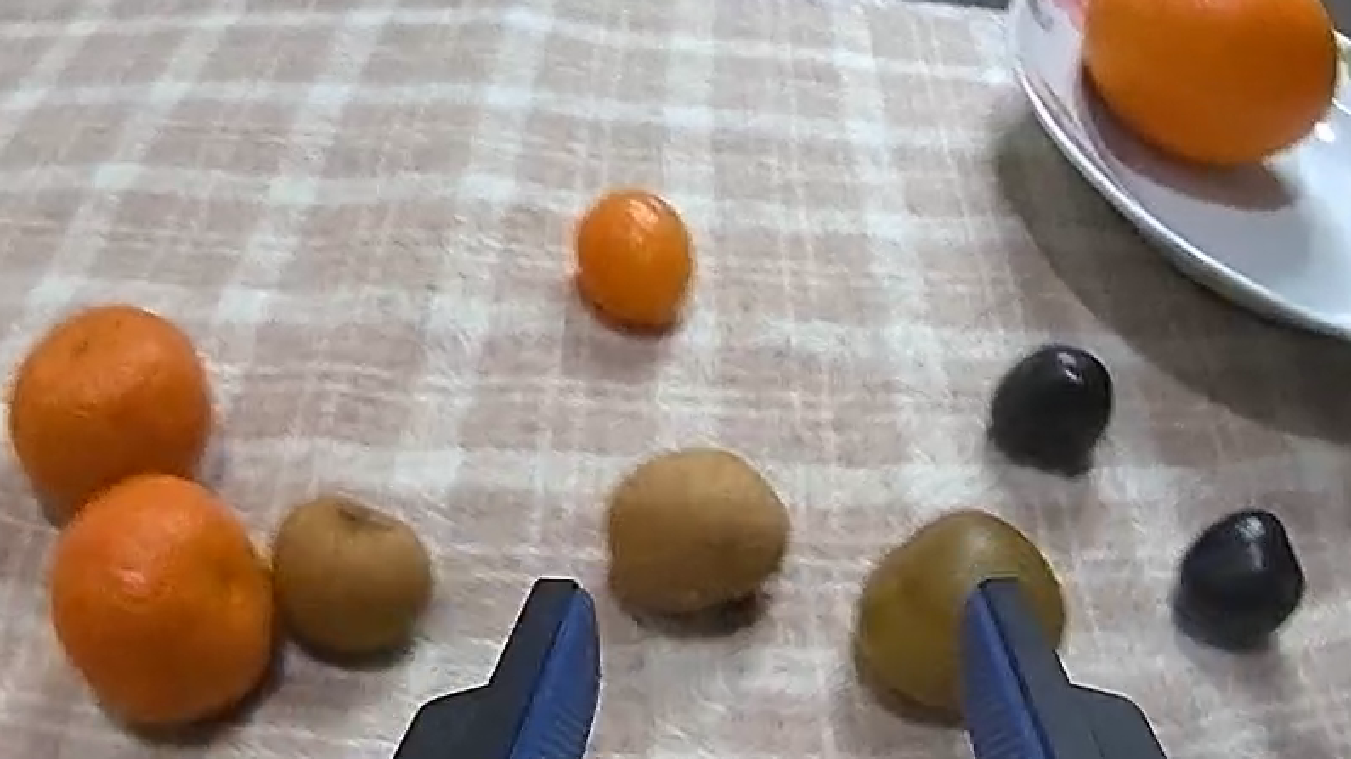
If I want to set a napkin beside the small brown fruit near <352, 576> on the side facing the olive-brown round fruit near <700, 530>, which side of the small brown fruit near <352, 576> is that in the image, left or right? Answer: right
If you edit the photo so the small brown fruit near <352, 576> and the olive-brown round fruit near <700, 530> trade places, would the olive-brown round fruit near <700, 530> then be on the left or right of the small brown fruit near <352, 576>? Answer: left
